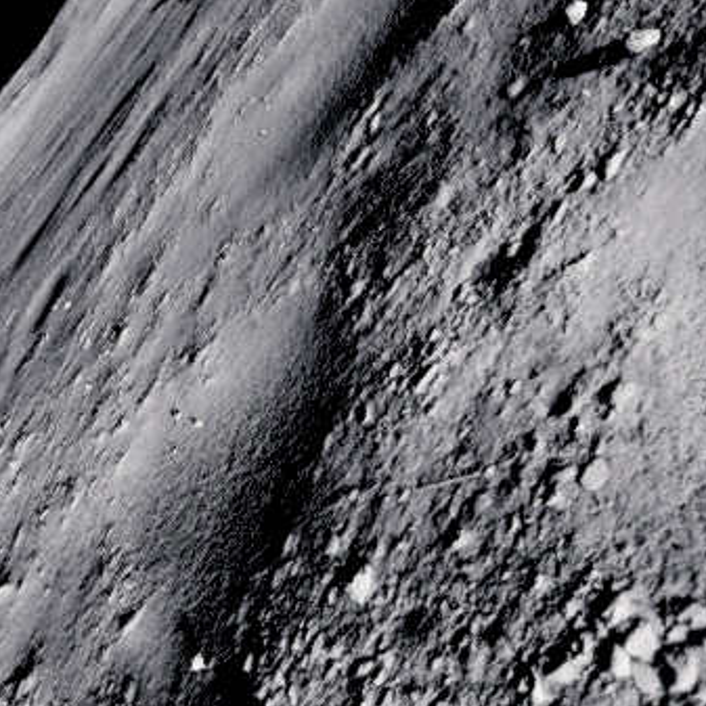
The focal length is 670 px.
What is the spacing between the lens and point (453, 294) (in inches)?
53.5

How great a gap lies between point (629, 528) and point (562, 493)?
0.34 ft

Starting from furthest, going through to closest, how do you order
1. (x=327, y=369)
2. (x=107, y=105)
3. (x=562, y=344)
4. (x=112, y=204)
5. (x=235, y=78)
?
1. (x=107, y=105)
2. (x=112, y=204)
3. (x=235, y=78)
4. (x=327, y=369)
5. (x=562, y=344)

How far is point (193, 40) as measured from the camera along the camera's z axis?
5.56 meters

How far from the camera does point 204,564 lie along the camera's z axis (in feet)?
4.74

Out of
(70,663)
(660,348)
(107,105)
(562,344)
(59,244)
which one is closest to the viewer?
(660,348)

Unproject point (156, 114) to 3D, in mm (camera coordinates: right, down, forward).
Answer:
(-1483, -1775, 4882)

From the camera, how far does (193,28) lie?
600 centimetres

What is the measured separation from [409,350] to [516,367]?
0.26 m

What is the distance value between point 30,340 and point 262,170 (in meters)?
2.18

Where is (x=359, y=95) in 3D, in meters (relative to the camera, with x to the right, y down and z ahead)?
(0.00, -0.81, 2.18)

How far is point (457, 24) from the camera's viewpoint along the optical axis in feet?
6.42

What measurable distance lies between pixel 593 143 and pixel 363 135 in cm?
85

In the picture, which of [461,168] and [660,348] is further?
[461,168]

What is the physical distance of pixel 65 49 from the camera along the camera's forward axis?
83.1 ft

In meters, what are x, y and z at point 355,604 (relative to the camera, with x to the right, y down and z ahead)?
(0.00, 0.42, 1.11)

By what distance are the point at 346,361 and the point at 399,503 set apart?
1.34ft

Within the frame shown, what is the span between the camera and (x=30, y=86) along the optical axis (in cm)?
2736

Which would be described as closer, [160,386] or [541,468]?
[541,468]

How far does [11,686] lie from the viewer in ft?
5.79

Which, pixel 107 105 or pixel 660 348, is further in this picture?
pixel 107 105

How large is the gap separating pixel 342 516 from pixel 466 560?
0.94ft

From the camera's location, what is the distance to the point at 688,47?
1287 millimetres
